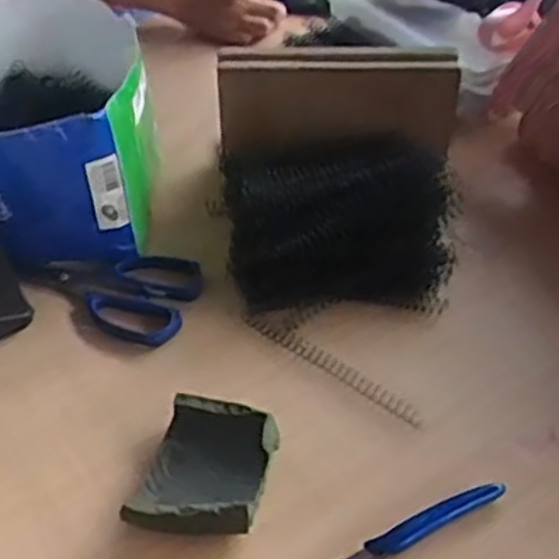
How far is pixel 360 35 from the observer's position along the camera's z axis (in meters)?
0.917

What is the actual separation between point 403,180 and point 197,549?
0.310 m

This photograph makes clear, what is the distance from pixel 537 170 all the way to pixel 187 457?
456 mm

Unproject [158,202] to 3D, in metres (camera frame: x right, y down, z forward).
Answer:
(-0.109, -0.069, 0.746)

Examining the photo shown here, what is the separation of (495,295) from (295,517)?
0.258 meters

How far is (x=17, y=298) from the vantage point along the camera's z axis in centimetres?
60.3

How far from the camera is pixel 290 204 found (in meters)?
0.634

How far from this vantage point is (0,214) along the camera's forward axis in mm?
616

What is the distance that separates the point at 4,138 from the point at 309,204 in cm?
22.4

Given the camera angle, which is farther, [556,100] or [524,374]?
[556,100]

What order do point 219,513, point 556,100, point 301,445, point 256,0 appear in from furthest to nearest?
point 256,0
point 556,100
point 301,445
point 219,513

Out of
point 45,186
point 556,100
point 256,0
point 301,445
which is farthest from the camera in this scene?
point 256,0

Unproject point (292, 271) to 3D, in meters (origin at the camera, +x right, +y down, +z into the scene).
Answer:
(0.010, -0.006, 0.647)

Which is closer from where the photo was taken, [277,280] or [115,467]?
[115,467]

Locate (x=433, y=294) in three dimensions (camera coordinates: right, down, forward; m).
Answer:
(0.117, 0.011, 0.639)

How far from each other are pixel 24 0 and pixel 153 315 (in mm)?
330

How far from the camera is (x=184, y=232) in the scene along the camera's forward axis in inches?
27.54

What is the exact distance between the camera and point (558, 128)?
2.380 ft

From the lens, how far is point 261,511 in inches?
20.14

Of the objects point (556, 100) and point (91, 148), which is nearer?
point (91, 148)

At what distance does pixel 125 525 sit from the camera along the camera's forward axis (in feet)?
1.626

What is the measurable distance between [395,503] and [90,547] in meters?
0.190

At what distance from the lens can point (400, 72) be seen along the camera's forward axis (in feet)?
2.275
